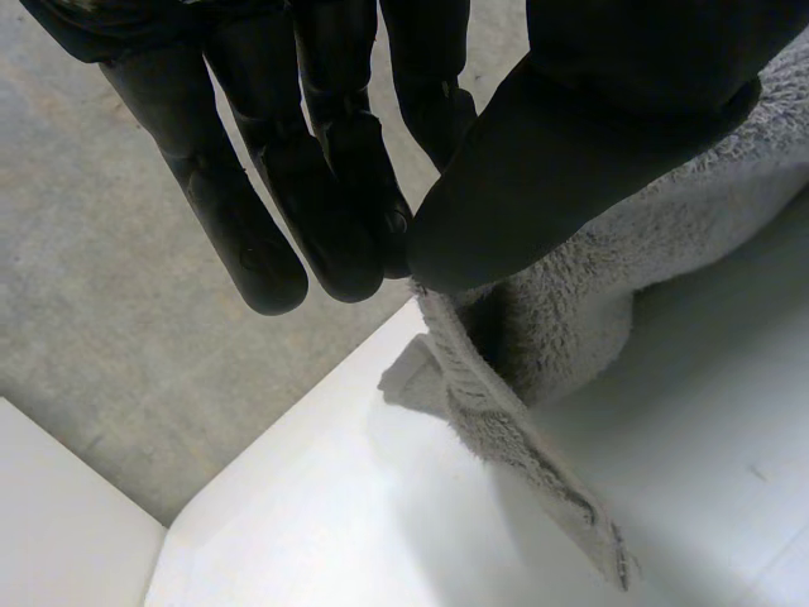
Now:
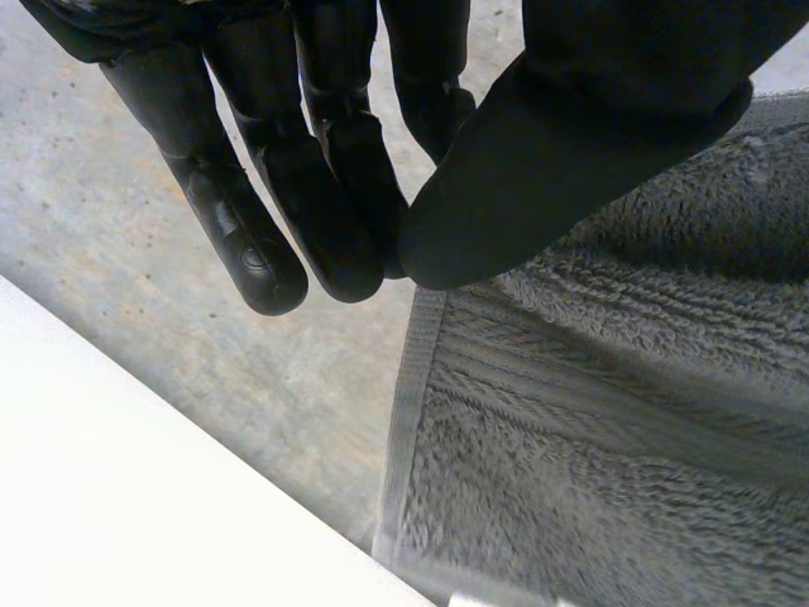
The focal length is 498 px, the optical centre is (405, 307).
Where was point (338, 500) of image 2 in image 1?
[62, 404]
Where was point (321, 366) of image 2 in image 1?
[63, 253]
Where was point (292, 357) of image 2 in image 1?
[26, 237]
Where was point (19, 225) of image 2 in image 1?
out of view
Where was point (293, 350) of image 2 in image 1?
[29, 230]
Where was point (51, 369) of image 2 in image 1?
out of view
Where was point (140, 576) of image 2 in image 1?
out of view
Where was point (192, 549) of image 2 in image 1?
out of view
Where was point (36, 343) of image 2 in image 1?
out of view
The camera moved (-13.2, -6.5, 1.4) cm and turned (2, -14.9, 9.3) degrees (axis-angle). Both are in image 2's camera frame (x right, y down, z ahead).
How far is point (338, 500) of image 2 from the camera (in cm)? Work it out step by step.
In image 1: (62, 404)
Lens distortion: small
Without the rotation = (62, 404) rotated by (-2, 14.9, -9.3) degrees = (243, 448)
Disparity in x = 243 - 338 = -95 px
Pixels from centre = 243 - 405 = -162 px
Depth = (focal length × move right - pixels from centre × move ahead) / disparity = (498 × (-13.2) - (-162) × 1.4) / (-95) = (-6573.6 - (-226.8)) / (-95) = -6346.8 / (-95) = 66.8 cm
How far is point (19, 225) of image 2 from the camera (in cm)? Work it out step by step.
In image 1: out of view, so can't triangulate
Depth ≈ 61.4 cm
